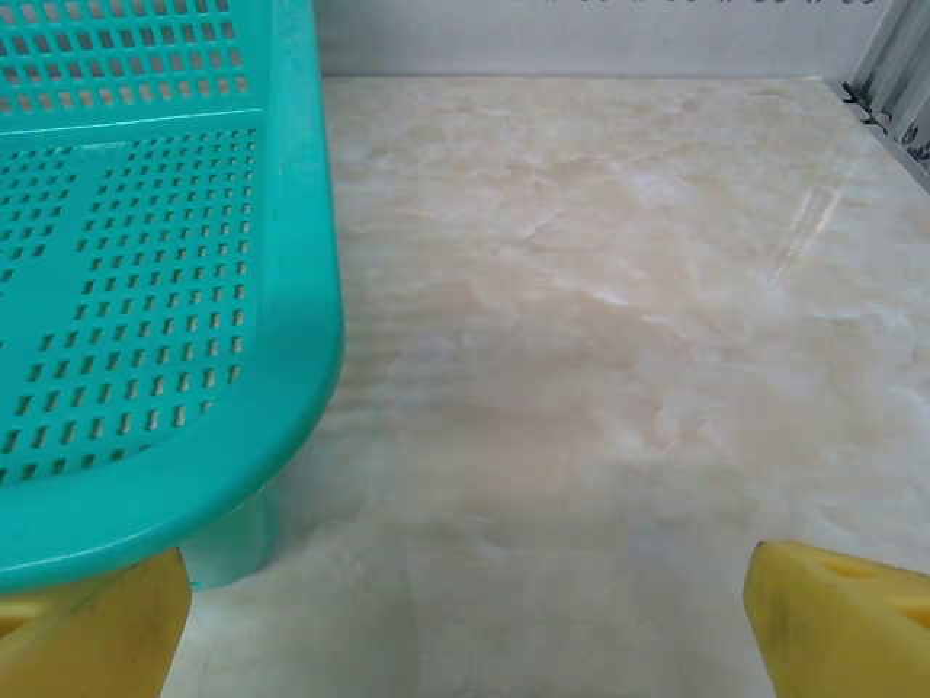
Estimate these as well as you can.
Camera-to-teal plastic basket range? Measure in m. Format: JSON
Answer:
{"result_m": 0.225}
